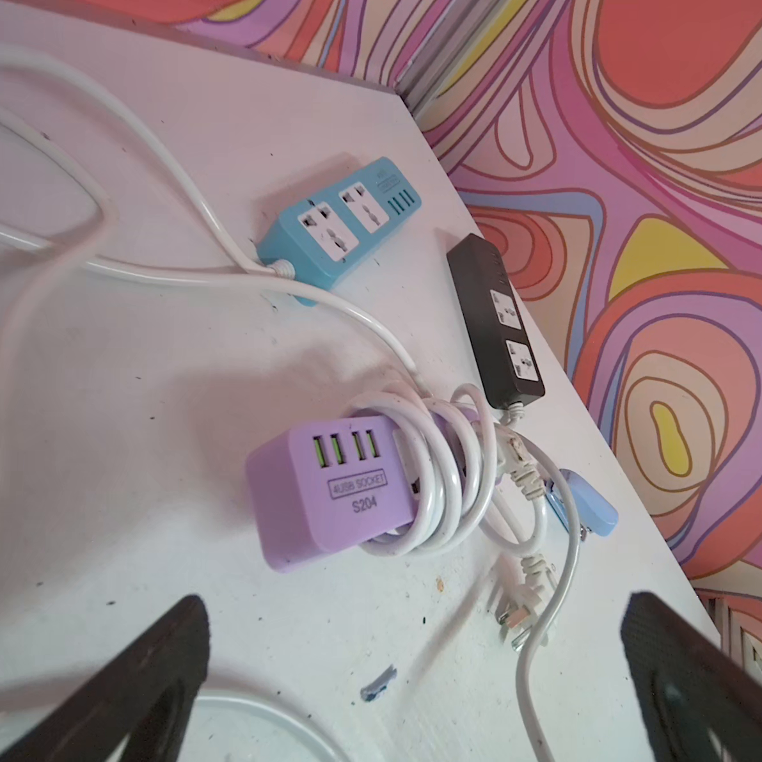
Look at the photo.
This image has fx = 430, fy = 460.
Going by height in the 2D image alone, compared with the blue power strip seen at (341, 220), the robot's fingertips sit lower.
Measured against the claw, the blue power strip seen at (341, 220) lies left.
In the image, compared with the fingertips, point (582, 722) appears lower.
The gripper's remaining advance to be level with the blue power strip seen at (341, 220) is 244 mm.
